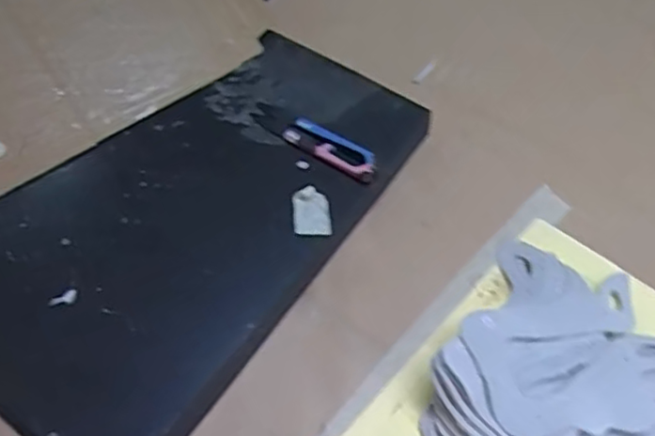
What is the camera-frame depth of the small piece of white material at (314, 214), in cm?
39.7
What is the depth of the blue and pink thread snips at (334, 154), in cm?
42.1
